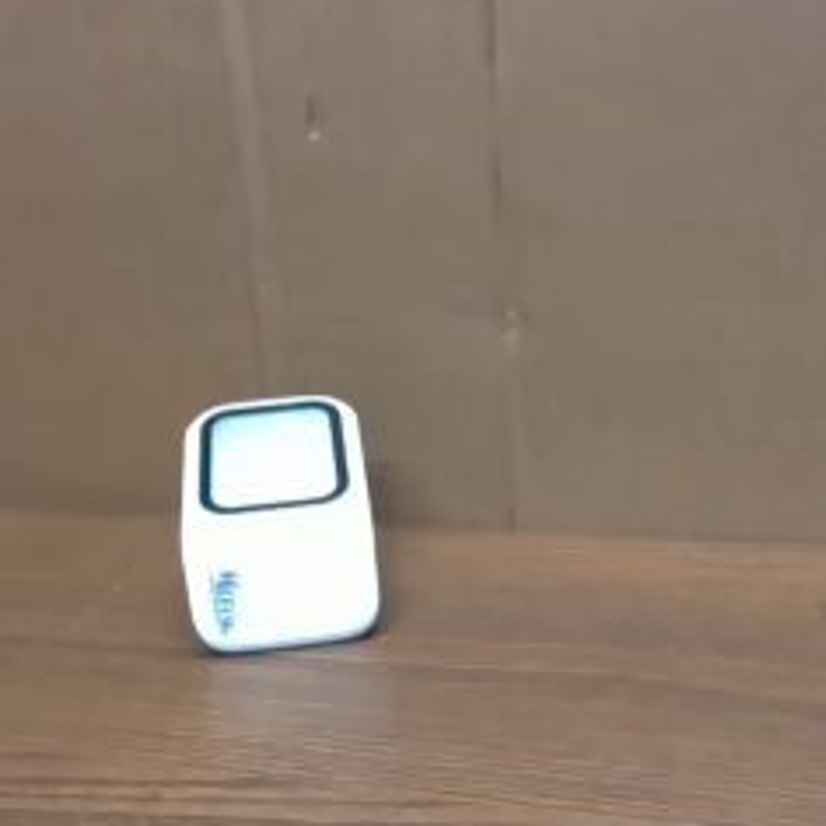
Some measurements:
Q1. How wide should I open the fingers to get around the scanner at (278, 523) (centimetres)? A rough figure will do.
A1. Around 9 centimetres across.

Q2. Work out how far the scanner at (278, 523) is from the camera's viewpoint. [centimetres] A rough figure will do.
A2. The depth is 53 centimetres.

